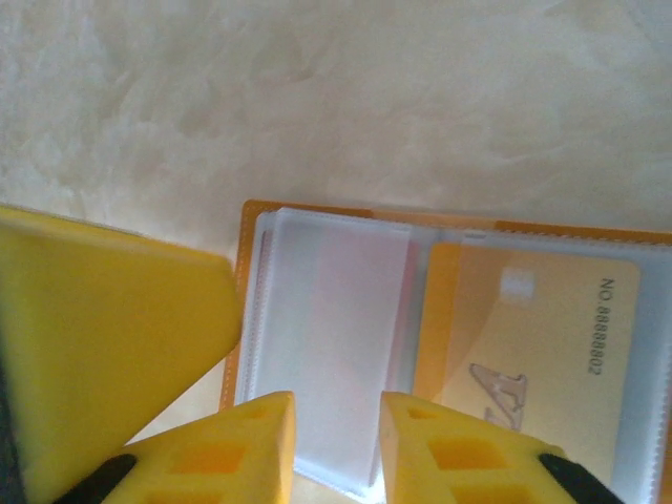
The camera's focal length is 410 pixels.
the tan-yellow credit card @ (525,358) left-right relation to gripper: Right.
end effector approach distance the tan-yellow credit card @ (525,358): 2.2 cm.
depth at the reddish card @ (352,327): 14.3 cm.
